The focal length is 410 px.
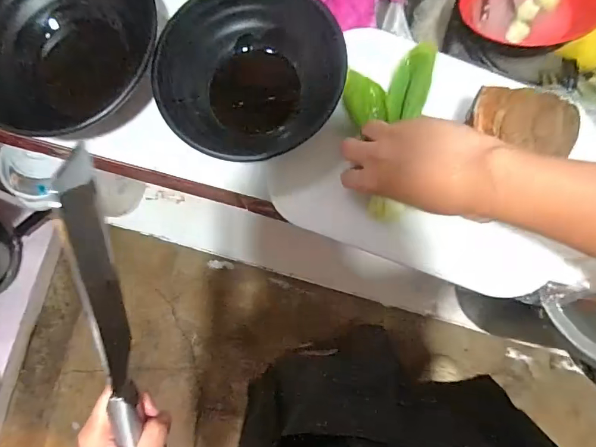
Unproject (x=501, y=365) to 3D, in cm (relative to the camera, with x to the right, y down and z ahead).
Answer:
(59.4, 42.5, 123.3)

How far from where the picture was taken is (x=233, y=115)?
42.1 cm

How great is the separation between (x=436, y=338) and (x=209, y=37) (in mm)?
1085

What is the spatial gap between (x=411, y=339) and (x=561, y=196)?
105.3 centimetres

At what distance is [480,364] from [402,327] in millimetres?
241

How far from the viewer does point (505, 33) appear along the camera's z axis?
0.543 meters

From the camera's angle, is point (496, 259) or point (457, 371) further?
point (457, 371)

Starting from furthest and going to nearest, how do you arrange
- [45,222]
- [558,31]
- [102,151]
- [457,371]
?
[45,222] → [457,371] → [558,31] → [102,151]

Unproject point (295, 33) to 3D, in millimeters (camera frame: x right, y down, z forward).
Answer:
(-5, -169, 401)

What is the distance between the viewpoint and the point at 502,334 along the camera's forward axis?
1.238 m

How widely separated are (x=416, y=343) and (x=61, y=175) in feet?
3.747

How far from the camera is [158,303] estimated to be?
4.200ft

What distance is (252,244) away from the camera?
144.5 cm

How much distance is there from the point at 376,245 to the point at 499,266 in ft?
0.389

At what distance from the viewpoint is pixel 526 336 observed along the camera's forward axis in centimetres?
124.4

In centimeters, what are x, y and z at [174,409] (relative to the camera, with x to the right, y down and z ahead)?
(-39.1, 58.9, 121.2)

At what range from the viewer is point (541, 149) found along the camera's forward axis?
1.125 feet

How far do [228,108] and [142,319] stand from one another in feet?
3.396

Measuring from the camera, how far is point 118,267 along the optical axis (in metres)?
1.246

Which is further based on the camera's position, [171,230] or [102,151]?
[171,230]

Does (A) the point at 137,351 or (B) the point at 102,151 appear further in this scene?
(A) the point at 137,351

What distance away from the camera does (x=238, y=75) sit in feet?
1.359

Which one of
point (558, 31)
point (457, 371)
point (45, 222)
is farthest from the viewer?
point (45, 222)
